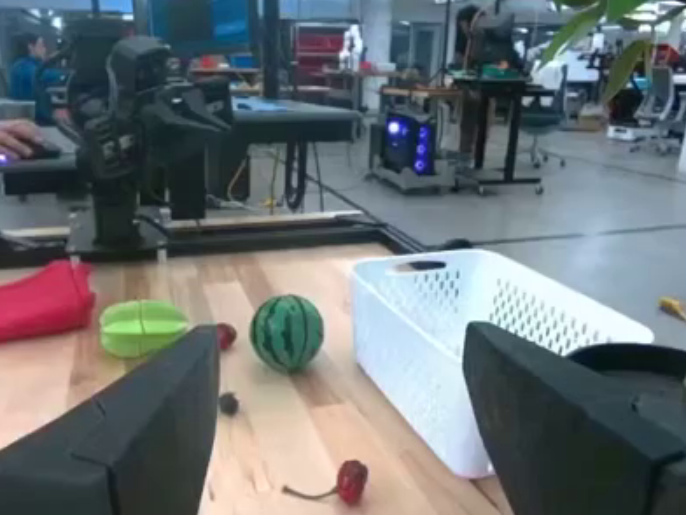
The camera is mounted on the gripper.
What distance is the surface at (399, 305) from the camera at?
Around 51.9 centimetres

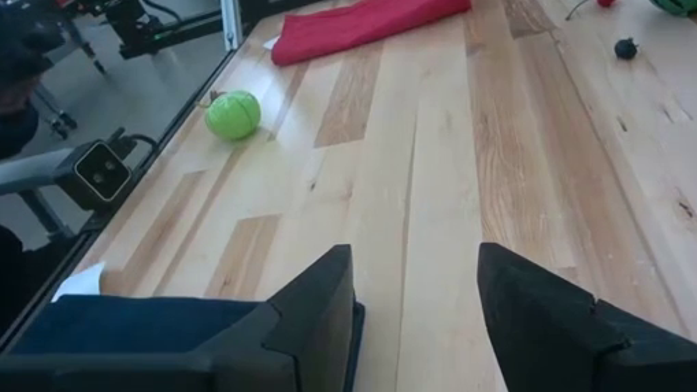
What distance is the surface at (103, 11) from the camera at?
Around 75.7 centimetres

